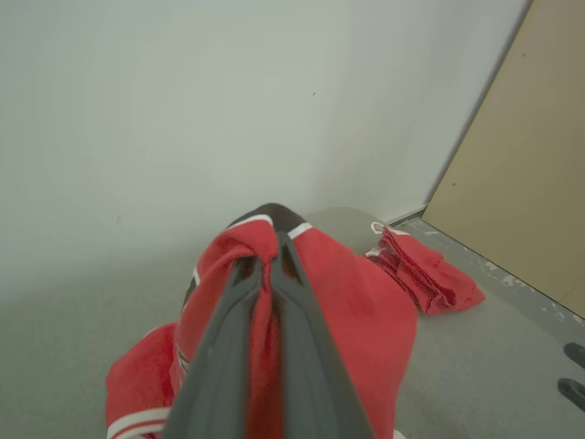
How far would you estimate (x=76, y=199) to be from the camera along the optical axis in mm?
401

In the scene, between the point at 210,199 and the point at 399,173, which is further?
the point at 399,173

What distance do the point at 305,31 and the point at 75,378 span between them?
0.588 m

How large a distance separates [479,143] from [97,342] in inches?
49.82

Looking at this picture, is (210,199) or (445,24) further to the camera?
(445,24)

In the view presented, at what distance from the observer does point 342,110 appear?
69.4cm

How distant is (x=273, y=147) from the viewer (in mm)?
617

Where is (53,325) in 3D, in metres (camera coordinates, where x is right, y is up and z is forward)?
(-0.227, -0.101, 0.251)

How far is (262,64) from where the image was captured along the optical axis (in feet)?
1.650

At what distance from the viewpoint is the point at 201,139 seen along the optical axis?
1.622 ft

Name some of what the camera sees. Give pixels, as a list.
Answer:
- red-and-white garment (361, 305)

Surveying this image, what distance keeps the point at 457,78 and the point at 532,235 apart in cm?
58.0

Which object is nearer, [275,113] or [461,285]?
[461,285]

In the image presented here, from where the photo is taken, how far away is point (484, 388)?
0.341 meters

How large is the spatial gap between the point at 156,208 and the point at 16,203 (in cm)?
19.6

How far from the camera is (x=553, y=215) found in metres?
0.989

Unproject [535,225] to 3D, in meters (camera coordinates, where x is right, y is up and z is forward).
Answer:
(0.804, -0.022, 1.031)

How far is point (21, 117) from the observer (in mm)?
313
